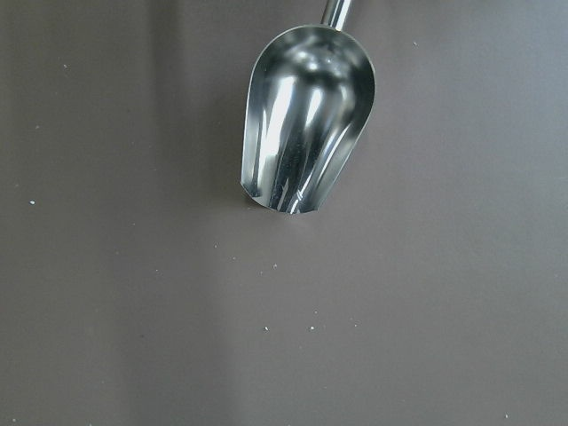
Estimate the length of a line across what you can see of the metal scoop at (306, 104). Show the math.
Real size ≈ 9.6 cm
Edges: (247, 96), (369, 114)
Size in pixels = √((369 − 247)² + (114 − 96)²) = 123 px
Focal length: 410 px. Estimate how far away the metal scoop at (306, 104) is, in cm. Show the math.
Depth = focal length × real size / size in pixels = 410 × 9.6 / 123 = 32.0 cm
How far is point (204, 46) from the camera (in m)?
0.349
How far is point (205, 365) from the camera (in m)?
0.353
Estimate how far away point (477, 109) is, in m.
0.357
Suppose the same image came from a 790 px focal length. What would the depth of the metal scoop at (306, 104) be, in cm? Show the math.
Depth = focal length × real size / size in pixels = 790 × 9.6 / 123 = 61.7 cm
